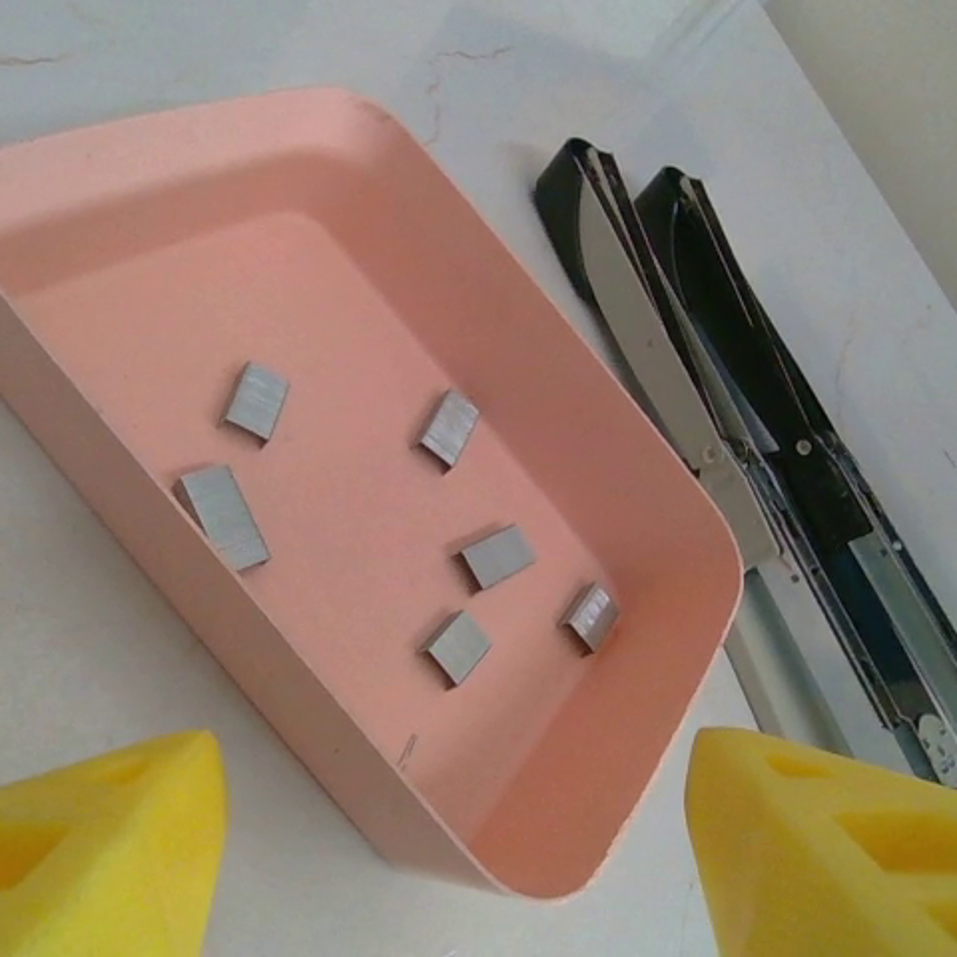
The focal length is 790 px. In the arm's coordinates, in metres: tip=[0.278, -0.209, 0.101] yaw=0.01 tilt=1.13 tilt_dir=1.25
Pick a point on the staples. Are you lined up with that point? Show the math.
Staples: pixel (226, 515)
Where the gripper would land, going straight down: (214, 854)
Offset right in the picture ~ -0.011 m
Offset up in the picture ~ 0.070 m
Picture right, in the arm's axes = (cos(yaw), sin(yaw)) = (cos(0.01), sin(0.01)) = (1.000, 0.010)
Picture up, in the arm's axes = (-sin(yaw), cos(yaw)) = (-0.010, 1.000)
Move = offset right * picture right + offset up * picture up = -0.011 * (1.000, 0.010) + 0.070 * (-0.010, 1.000) = (-0.012, 0.070) m
New position = tip + move = (0.278, -0.209) + (-0.012, 0.070) = (0.266, -0.139) m
Distance to move = sqrt((-0.012)**2 + 0.070**2) = 0.071 m
Lined up (within 0.02 m)? 0.071 >= 0.02, so no
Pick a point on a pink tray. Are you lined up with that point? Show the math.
Pink tray: pixel (66, 409)
Where the gripper would land, going straight down: (214, 854)
Offset right in the picture ~ -0.050 m
Offset up in the picture ~ 0.068 m
Picture right, in the arm's axes = (cos(yaw), sin(yaw)) = (cos(0.01), sin(0.01)) = (1.000, 0.010)
Picture up, in the arm's axes = (-sin(yaw), cos(yaw)) = (-0.010, 1.000)
Move = offset right * picture right + offset up * picture up = -0.050 * (1.000, 0.010) + 0.068 * (-0.010, 1.000) = (-0.051, 0.068) m
New position = tip + move = (0.278, -0.209) + (-0.051, 0.068) = (0.227, -0.141) m
Distance to move = sqrt((-0.051)**2 + 0.068**2) = 0.085 m
Lined up (within 0.02 m)? 0.085 >= 0.02, so no
